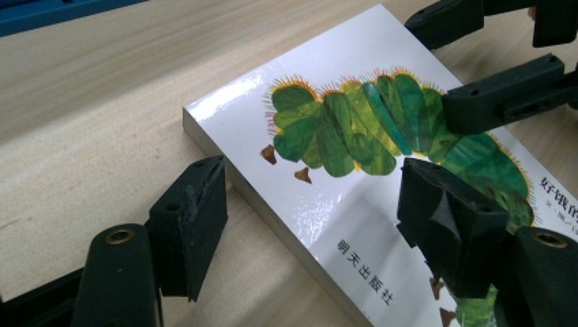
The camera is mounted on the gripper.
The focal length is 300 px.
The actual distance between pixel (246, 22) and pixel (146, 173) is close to 9.3cm.
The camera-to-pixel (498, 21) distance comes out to 23.6cm.
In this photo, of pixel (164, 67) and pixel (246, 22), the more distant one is pixel (246, 22).
